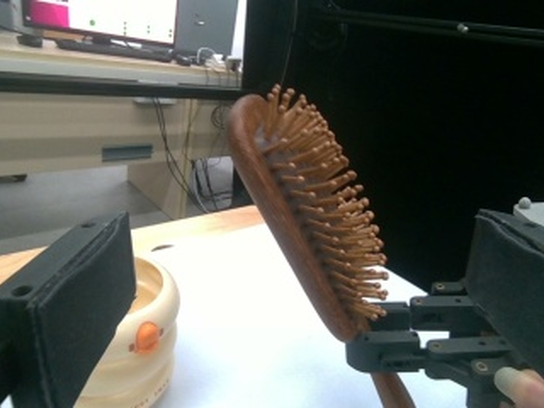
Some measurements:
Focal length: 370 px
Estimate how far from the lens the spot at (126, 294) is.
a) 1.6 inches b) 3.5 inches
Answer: b)
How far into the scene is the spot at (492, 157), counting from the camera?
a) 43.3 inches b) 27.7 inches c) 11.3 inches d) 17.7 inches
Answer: a)
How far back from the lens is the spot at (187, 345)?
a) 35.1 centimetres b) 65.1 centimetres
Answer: a)
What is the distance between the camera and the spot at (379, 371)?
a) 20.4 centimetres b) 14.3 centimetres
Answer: a)
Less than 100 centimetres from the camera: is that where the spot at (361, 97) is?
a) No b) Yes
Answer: a)
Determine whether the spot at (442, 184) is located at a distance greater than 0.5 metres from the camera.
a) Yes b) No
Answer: a)
